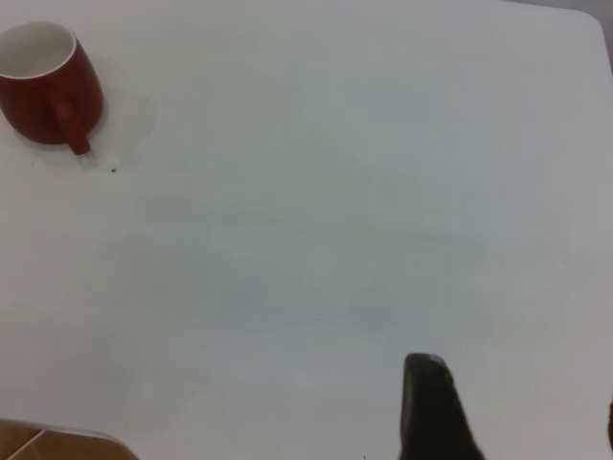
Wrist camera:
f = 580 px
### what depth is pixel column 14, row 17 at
25.9 inches

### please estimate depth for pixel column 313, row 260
20.2 inches

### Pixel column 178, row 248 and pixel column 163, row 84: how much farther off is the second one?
3.8 inches

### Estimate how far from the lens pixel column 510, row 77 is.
24.7 inches

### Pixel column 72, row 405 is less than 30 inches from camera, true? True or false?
True

